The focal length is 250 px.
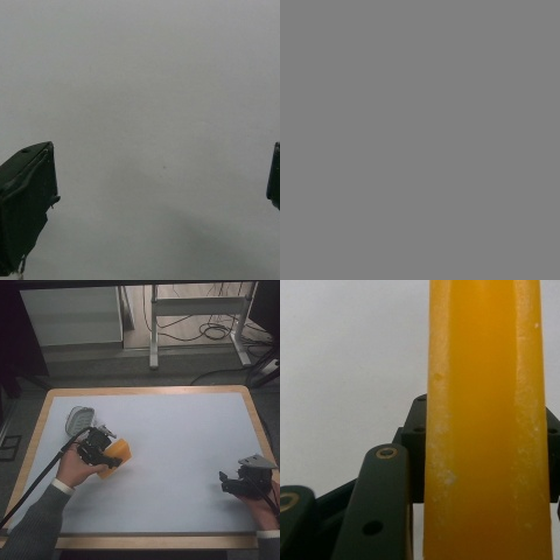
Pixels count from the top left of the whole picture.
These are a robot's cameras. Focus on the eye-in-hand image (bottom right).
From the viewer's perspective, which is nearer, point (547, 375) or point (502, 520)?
point (502, 520)

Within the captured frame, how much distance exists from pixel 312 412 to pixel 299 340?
0.06 metres

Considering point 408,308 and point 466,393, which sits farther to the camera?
point 408,308

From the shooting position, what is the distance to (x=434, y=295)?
80 millimetres

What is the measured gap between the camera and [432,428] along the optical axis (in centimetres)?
7.5

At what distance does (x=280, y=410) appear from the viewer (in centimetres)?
18.8

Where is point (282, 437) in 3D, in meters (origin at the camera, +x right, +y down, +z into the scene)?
(-0.090, 0.012, 0.184)

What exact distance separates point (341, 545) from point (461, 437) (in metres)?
0.04

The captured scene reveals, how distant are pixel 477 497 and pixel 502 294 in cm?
6.0

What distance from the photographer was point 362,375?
7.43 inches

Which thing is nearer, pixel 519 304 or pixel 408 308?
pixel 519 304

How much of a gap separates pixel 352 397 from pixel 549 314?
16.3cm

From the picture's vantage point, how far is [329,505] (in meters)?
0.07

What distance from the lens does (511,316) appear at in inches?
2.85

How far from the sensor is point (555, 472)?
0.08 m

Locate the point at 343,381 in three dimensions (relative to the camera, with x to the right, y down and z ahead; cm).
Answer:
(-5.3, -2.8, 18.9)

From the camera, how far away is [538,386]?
0.231ft

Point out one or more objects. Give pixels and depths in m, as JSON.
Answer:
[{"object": "yellow-orange block", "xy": [485, 420], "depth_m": 0.070}]
